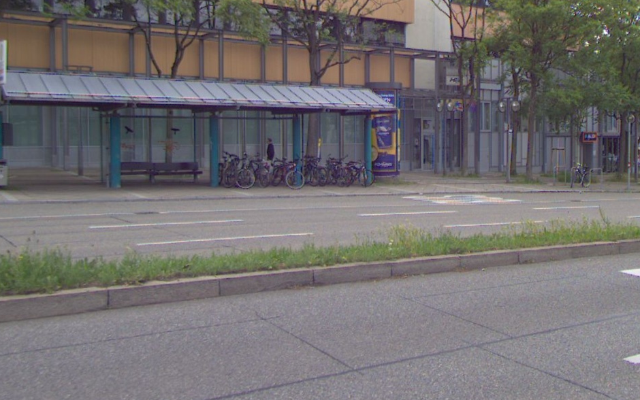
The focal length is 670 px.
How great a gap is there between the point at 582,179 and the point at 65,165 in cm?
2271

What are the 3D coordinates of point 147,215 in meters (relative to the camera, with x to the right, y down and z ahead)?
(-3.48, 0.30, 13.99)

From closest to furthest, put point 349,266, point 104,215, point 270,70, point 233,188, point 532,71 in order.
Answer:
point 349,266, point 104,215, point 233,188, point 532,71, point 270,70

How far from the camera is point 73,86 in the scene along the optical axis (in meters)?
19.9

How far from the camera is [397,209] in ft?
51.9

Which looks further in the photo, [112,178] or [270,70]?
[270,70]

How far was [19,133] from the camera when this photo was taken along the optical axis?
29216mm

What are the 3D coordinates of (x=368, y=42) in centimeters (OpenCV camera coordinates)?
(260, -808, 3525)

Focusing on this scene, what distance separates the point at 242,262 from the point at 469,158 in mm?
37984

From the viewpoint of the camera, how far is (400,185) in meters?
25.1

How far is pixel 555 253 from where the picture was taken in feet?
28.4

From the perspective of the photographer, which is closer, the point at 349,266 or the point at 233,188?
the point at 349,266

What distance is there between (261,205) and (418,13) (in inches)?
1096

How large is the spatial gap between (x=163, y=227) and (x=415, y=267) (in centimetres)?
550

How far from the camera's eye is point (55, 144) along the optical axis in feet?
98.3

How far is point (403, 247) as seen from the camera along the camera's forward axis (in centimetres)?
767

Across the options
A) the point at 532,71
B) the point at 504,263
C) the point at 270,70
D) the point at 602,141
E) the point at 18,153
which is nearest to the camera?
the point at 504,263

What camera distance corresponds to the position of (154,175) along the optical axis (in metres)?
24.3

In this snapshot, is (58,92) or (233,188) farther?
(233,188)

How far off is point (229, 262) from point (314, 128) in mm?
30251

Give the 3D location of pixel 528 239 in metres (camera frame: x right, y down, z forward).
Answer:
(2.74, 0.51, 8.66)

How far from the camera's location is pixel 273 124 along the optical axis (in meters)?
35.5

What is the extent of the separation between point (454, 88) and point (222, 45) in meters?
13.6
